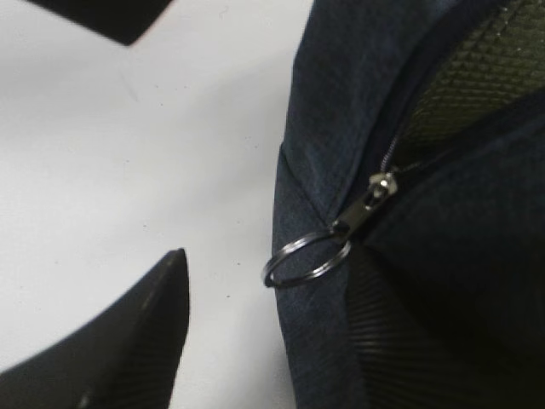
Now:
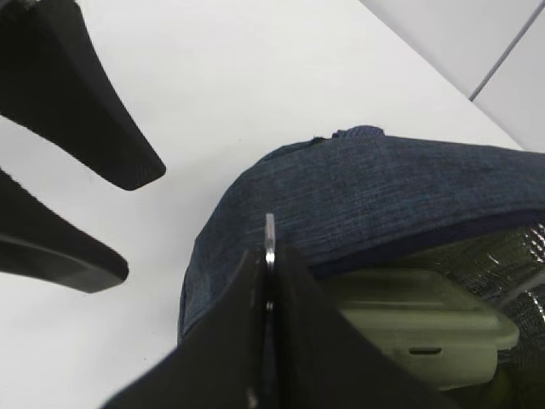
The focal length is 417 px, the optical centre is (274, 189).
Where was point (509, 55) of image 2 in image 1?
out of view
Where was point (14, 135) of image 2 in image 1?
[36, 61]
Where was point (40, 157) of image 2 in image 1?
[68, 81]
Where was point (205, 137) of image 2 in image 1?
[261, 43]
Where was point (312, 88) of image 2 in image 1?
out of view
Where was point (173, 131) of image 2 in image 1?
[221, 41]
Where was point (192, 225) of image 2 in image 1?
[261, 140]
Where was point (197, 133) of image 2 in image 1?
[251, 39]
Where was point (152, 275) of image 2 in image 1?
[221, 202]
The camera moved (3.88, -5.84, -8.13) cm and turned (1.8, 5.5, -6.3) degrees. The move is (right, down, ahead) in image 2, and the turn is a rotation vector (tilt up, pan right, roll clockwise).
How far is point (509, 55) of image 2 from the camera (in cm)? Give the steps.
Same point in image 1: out of view, so can't triangulate
Depth ≈ 47.8 cm
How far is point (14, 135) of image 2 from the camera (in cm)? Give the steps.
Same point in image 1: (36, 61)
Lens distortion: small
Corrected for the turn = (36, 61) rotated by (-1.8, -5.5, 6.3) degrees = (-1, 39)
Disparity in y = 39 - 135 = -96 px
Pixels from centre = 39 - 189 = -150 px
Depth = (focal length · move down - pixels from centre · move ahead) / disparity = (417 · (-5.84) - (-150) · (-8.13)) / (-96) = (-2435.28 - 1219.5) / (-96) = -3654.78 / (-96) = 38.1 cm
